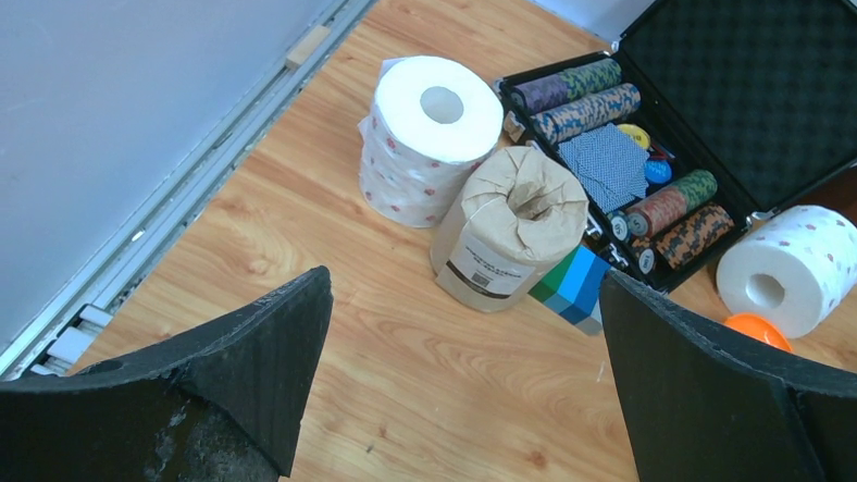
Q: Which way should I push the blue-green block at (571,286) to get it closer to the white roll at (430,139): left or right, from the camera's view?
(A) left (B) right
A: (A) left
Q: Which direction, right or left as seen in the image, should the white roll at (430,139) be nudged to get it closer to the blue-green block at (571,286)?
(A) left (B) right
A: (B) right
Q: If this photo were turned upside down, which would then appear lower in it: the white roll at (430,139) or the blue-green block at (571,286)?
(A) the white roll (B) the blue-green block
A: (A) the white roll
